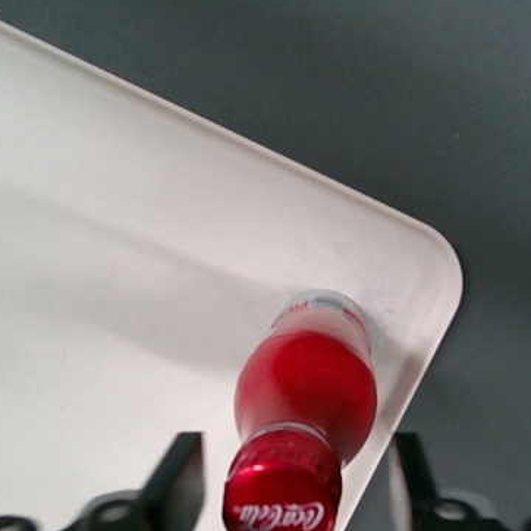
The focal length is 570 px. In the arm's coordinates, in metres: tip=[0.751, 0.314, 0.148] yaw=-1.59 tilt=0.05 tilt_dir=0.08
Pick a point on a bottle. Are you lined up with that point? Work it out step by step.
Bottle: at (307, 389)
Where the gripper would land: (289, 460)
Gap right in the image ~ 0.004 m
Gap up in the image ~ 0.013 m
Image right, in the arm's axes = (cos(yaw), sin(yaw)) = (cos(-1.59), sin(-1.59)) = (-0.019, -1.000)
Image up, in the arm's axes = (-sin(yaw), cos(yaw)) = (1.000, -0.019)
Move = gap right * image right + gap up * image up = 0.004 * (-0.019, -1.000) + 0.013 * (1.000, -0.019) = (0.013, -0.004) m
New position = tip + move = (0.751, 0.314) + (0.013, -0.004) = (0.764, 0.310) m
Length of the move = sqrt(0.013**2 + (-0.004)**2) = 0.014 m
Lined up (within 0.02 m)? 0.014 < 0.02, so yes
